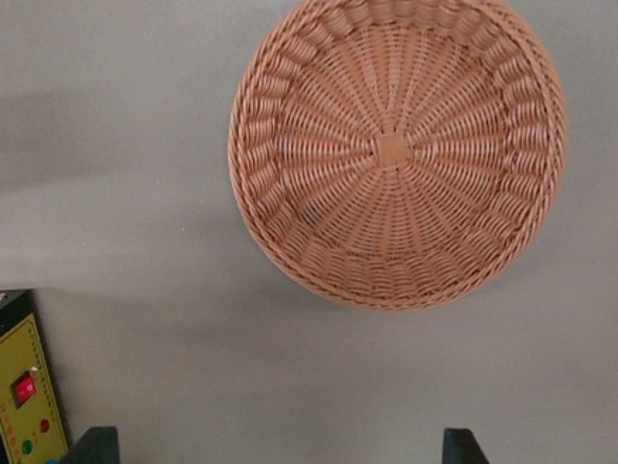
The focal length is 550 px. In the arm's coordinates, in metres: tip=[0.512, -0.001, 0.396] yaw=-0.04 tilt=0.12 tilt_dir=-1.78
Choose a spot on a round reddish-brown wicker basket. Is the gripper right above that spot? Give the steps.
Round reddish-brown wicker basket: at (399, 139)
Spot straight below the gripper: (319, 203)
Gap right in the picture ≈ 0.076 m
Gap up in the picture ≈ 0.061 m
Picture right, in the arm's axes = (cos(yaw), sin(yaw)) = (cos(-0.04), sin(-0.04)) = (0.999, -0.040)
Picture up, in the arm's axes = (-sin(yaw), cos(yaw)) = (0.040, 0.999)
Move = gap right × picture right + gap up × picture up = 0.076 × (0.999, -0.040) + 0.061 × (0.040, 0.999) = (0.078, 0.058) m
New position = tip + move = (0.512, -0.001) + (0.078, 0.058) = (0.590, 0.057) m
Length of the move = √(0.078² + 0.058²) = 0.097 m
Lined up (within 0.02 m)? 0.097 ≥ 0.02, so no
